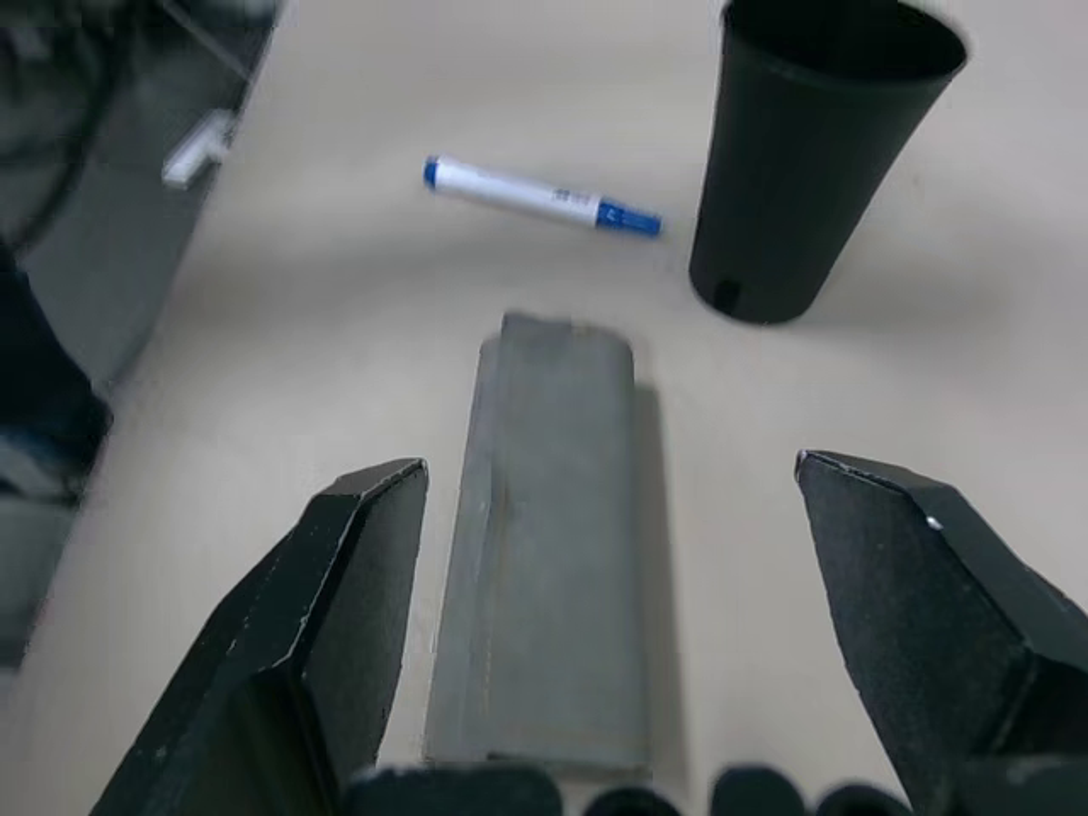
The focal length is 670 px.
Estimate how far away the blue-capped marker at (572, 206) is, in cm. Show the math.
Actual size ≈ 12.5 cm
Opposite edges: (423, 169), (659, 228)
Apparent size = √((659 - 423)² + (228 - 169)²) = 243 px
Depth = focal length × actual size / apparent size = 670 × 12.5 / 243 = 34.5 cm
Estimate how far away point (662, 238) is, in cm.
32.2
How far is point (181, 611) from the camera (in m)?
0.209
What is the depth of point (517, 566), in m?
0.188
